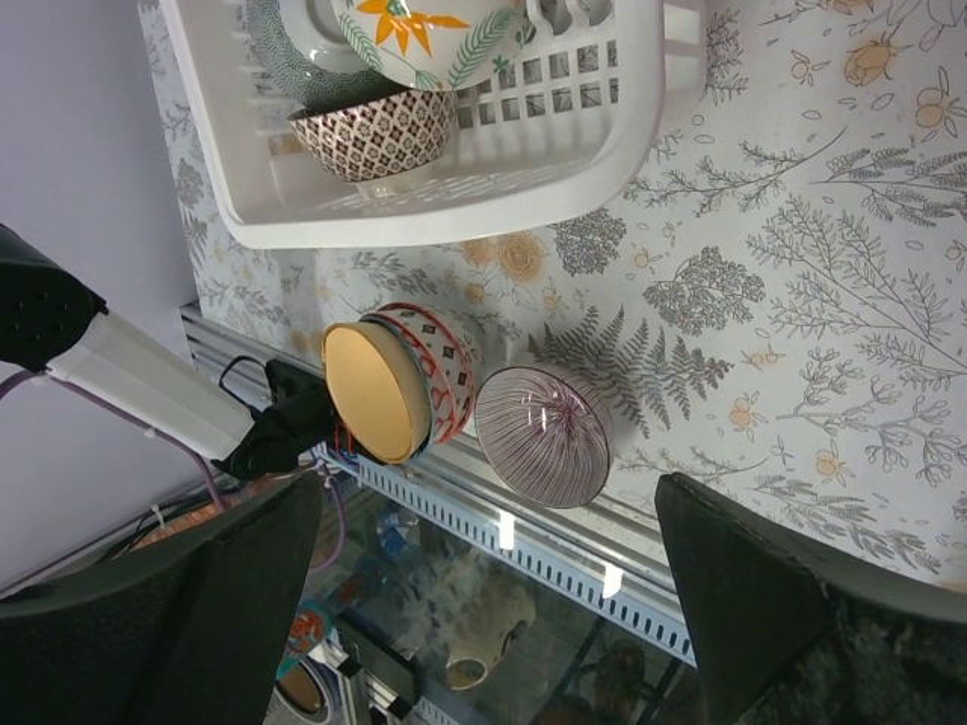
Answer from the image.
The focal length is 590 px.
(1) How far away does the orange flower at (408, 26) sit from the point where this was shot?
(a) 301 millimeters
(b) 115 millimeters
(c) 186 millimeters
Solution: (a) 301 millimeters
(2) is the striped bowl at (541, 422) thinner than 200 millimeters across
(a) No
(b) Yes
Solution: (b) Yes
